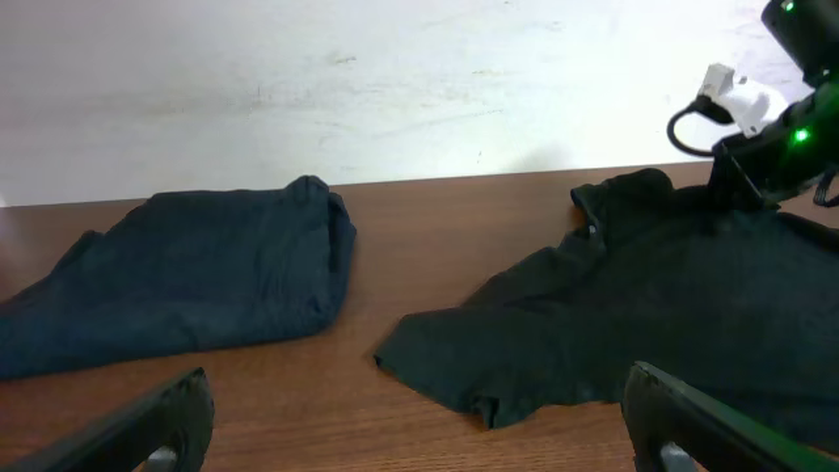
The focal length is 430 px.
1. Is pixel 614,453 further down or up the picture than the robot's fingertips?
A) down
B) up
A)
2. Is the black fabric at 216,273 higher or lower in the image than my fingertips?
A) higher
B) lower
A)
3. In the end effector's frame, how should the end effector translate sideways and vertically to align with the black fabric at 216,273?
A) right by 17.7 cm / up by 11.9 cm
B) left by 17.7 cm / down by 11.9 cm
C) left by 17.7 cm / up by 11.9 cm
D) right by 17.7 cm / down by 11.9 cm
B)
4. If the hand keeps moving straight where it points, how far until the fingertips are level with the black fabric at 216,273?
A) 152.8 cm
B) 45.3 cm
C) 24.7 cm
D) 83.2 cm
C)
